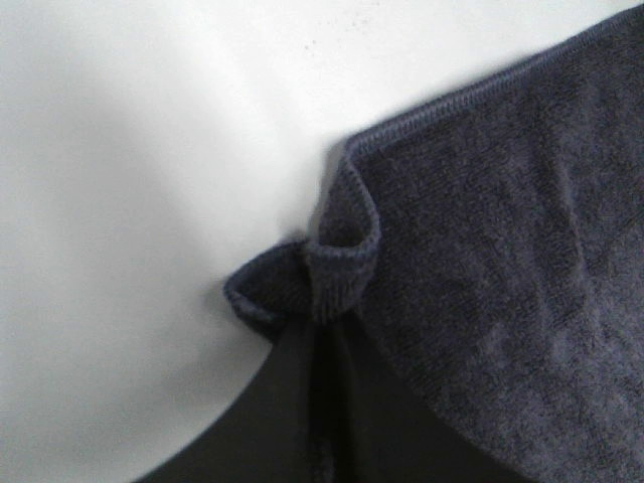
Q1. Range to pixel (554, 88)? Reply in plain English.
A1. Pixel (554, 88) sits about 17.8 centimetres away.

Q2. How much extra distance from the camera does pixel (570, 84) have compared with the towel at (336, 266)? Reply in plain English.
A2. I'd say 6.5 centimetres.

Q3. Judging from the image, how far is pixel (201, 360) from the towel at (336, 266)? Reply in plain English.
A3. The distance is about 3.9 centimetres.

Q4. Depth check: is pixel (201, 360) in front of pixel (478, 103) from the camera's point of view? True or false?
A4. true

Q5. whether pixel (638, 377) is farther from the viewer than pixel (312, 207)
True or false?
A5. true

